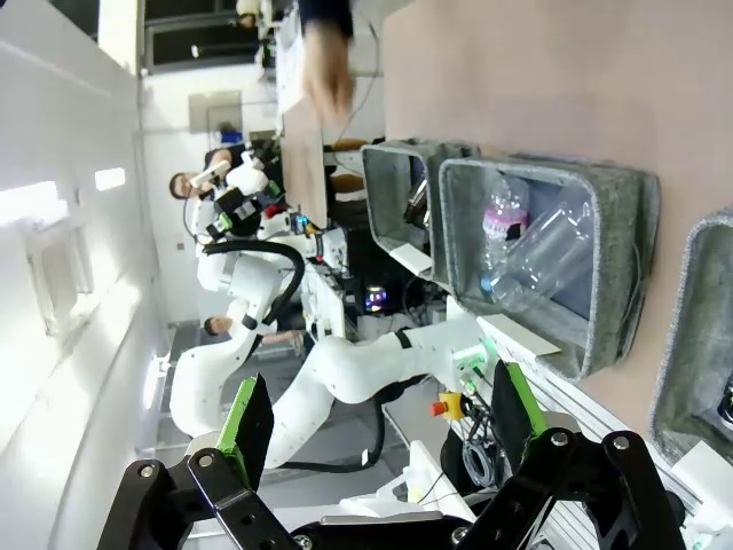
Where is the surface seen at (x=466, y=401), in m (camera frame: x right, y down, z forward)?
(0.251, 0.293, 0.996)

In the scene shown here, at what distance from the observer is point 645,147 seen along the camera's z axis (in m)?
0.347

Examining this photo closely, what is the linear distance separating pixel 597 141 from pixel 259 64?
5625 millimetres

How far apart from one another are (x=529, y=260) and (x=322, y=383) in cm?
55.3

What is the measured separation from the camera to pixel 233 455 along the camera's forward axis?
10.3 centimetres

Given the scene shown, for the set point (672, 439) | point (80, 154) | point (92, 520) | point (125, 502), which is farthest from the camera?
point (80, 154)

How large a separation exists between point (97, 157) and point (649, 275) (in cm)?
419.5

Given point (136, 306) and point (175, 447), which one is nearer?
point (175, 447)

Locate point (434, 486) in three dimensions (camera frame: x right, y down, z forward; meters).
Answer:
(0.191, 0.564, 1.064)

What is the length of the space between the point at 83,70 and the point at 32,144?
1.304m

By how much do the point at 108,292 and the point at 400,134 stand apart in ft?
10.975

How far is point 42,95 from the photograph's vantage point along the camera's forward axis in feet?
6.775

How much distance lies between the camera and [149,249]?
4849 millimetres

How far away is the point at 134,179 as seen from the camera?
446.6 cm

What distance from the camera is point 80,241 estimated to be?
271.4cm

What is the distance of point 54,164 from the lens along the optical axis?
2.328m

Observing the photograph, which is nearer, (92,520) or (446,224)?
(446,224)

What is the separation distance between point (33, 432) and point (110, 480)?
97.7 centimetres

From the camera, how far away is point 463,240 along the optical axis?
2.000 feet

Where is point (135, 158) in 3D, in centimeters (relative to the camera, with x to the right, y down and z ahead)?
(-294.2, -160.0, 461.2)

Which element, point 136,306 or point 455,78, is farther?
point 136,306

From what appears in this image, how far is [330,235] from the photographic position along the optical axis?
196.5cm

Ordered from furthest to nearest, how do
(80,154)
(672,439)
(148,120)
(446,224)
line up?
(148,120) → (80,154) → (446,224) → (672,439)
